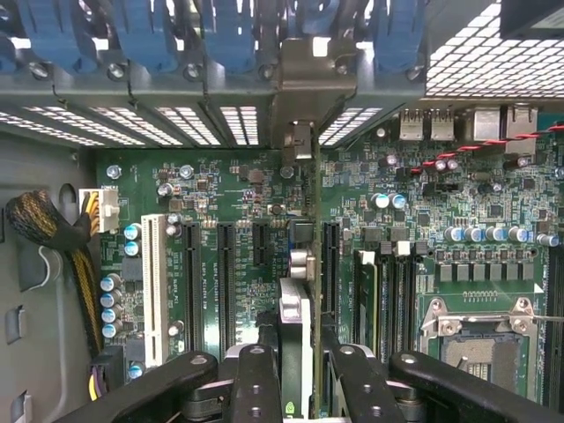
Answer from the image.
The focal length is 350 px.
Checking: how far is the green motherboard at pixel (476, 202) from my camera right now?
It's 21.2 cm away.
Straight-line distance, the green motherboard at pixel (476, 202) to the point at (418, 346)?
approx 9.6 cm
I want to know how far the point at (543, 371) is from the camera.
About 22.0 cm from the camera.
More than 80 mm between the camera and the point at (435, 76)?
Yes
